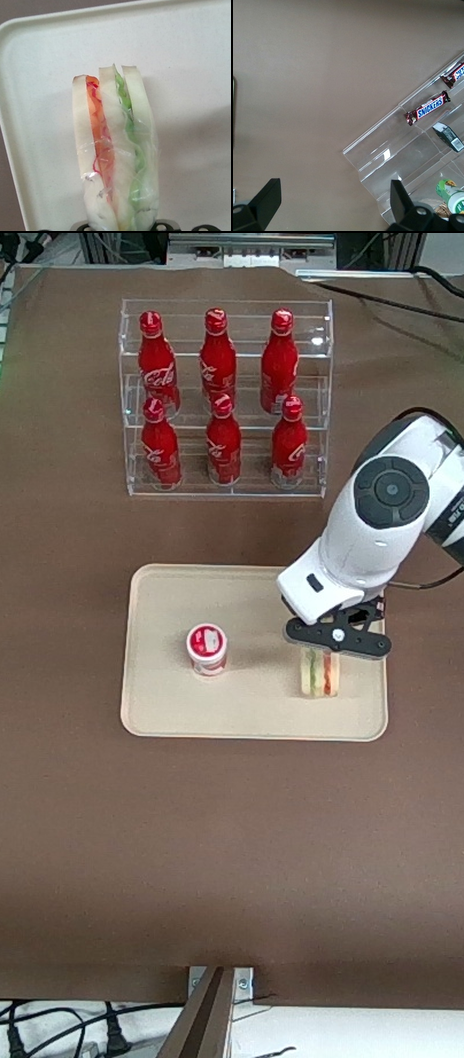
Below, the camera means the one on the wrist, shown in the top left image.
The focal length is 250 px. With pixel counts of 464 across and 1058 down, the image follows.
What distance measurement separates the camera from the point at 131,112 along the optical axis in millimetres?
132

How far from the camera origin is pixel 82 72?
22.8cm

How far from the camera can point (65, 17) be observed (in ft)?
0.718

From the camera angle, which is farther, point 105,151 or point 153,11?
point 153,11

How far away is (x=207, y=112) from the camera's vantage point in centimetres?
22.8

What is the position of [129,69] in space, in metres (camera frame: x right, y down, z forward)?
(0.009, -0.029, 0.153)

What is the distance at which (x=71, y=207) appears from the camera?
239mm

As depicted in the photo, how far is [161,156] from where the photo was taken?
23.3 centimetres

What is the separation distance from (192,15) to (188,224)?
0.665 ft

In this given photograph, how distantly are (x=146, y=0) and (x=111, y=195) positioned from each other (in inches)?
6.83

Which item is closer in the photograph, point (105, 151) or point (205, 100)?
point (105, 151)

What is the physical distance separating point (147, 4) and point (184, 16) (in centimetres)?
3.5

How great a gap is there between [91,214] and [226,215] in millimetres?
187

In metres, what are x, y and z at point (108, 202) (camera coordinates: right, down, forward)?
(-0.003, 0.039, 0.109)

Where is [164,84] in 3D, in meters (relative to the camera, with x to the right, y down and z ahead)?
(0.046, -0.029, 0.226)

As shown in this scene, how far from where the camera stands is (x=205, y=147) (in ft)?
0.759

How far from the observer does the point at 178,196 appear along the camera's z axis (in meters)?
0.237

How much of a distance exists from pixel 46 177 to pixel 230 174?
0.583ft

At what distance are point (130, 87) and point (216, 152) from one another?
138mm

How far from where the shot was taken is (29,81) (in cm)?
22.9
